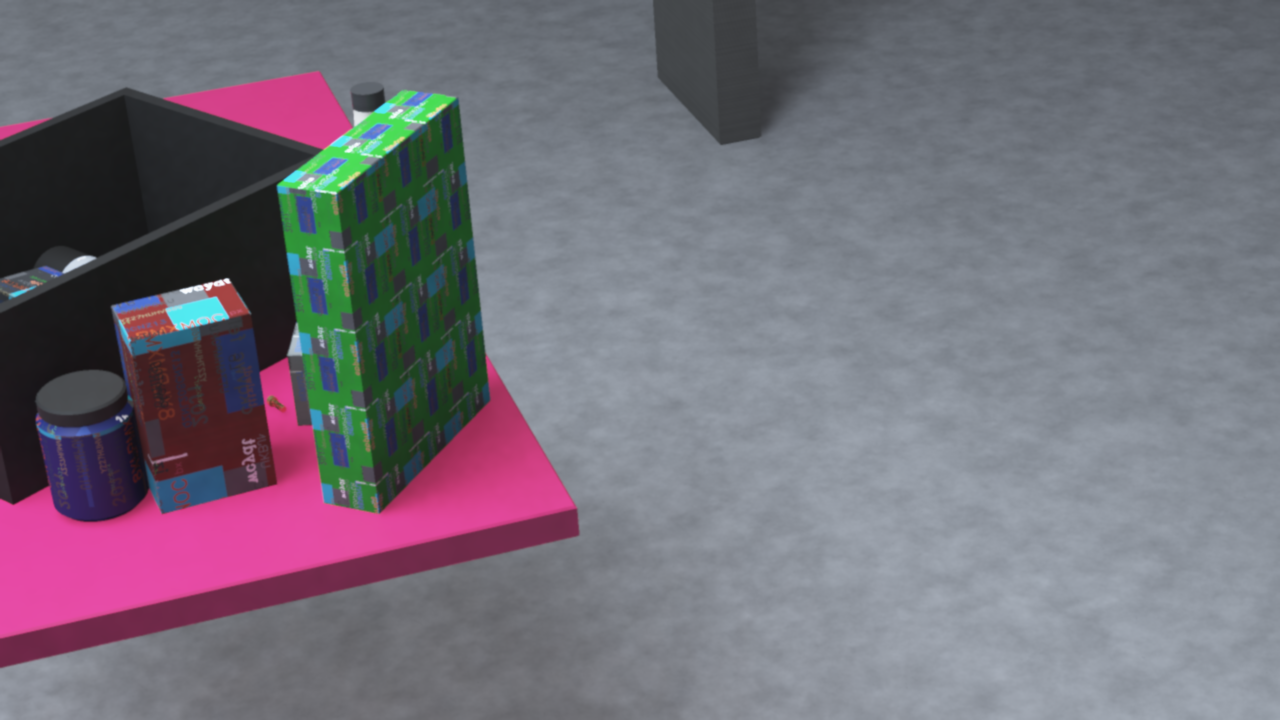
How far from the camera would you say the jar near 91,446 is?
approx. 196 centimetres
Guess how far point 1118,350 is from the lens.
approx. 398 centimetres
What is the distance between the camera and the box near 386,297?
approx. 194 centimetres
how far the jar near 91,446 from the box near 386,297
approx. 27 centimetres
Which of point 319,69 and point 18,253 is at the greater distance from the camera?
point 319,69
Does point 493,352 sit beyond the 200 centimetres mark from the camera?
yes
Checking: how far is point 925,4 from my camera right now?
approx. 543 centimetres
